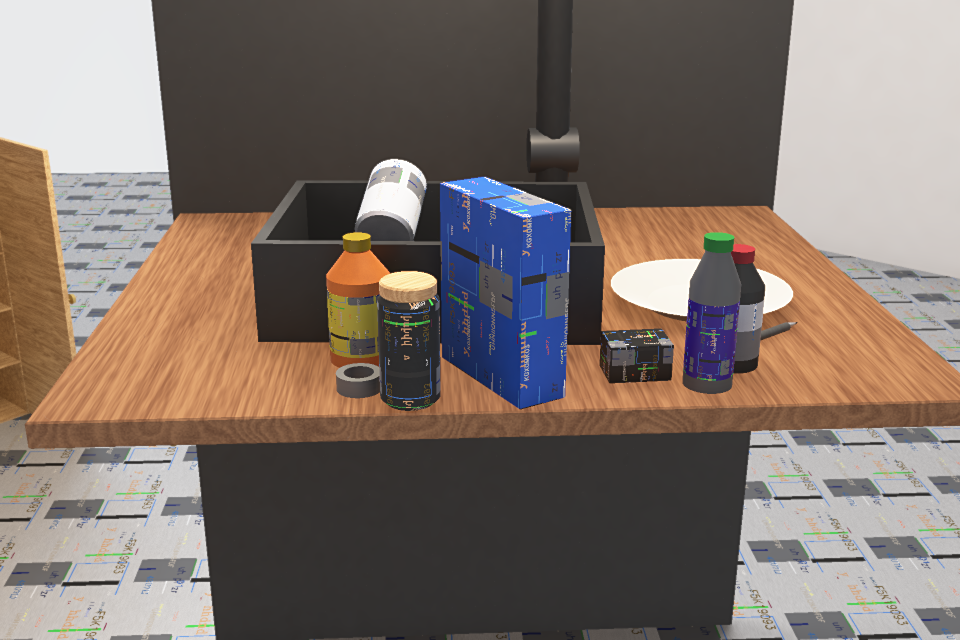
the spot at 567,174 camera depth = 170.1 cm
the bottle @ 354,303 camera depth = 118.2 cm
the jar @ 409,340 camera depth = 108.1 cm
